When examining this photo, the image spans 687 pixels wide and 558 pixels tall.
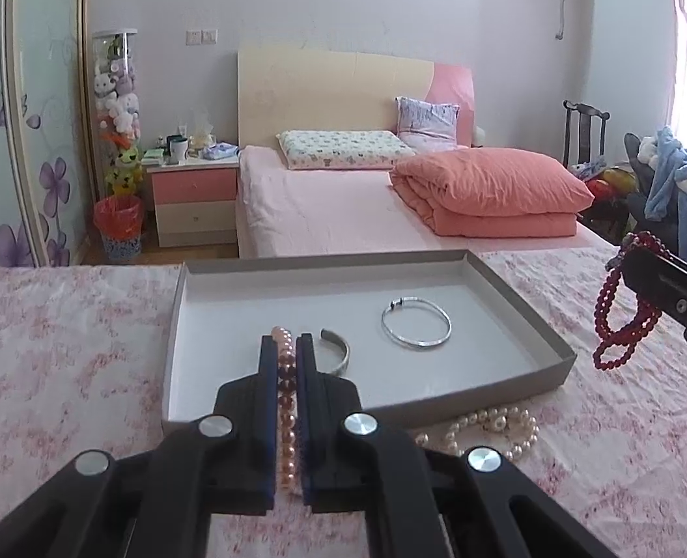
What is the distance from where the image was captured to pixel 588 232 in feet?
4.86

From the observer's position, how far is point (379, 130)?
7.474 ft

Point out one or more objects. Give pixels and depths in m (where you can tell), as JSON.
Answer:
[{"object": "thin silver bangle", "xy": [417, 325]}, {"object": "dark red bead strand", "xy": [625, 310]}, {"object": "silver cuff", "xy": [340, 349], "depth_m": 0.342}]

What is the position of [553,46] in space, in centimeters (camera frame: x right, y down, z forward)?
(169.1, -170.7, 238.6)

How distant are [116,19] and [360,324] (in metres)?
2.25

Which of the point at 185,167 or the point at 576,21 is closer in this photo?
the point at 185,167

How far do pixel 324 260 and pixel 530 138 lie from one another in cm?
291.5

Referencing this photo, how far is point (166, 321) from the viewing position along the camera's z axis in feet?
1.15

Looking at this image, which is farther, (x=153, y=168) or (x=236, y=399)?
(x=153, y=168)

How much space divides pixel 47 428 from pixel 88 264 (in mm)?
1874

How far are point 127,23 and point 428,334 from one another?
2.27 metres

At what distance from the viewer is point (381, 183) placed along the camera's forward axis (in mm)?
1758

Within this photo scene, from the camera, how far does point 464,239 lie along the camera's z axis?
133.0 centimetres

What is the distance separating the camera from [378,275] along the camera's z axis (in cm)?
44.3

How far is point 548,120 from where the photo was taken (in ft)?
8.80

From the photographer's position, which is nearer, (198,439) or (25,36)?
(198,439)

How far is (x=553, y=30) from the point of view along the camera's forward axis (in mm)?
2325

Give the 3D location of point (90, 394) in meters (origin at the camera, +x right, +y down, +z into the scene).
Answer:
(-0.191, 0.094, 0.255)
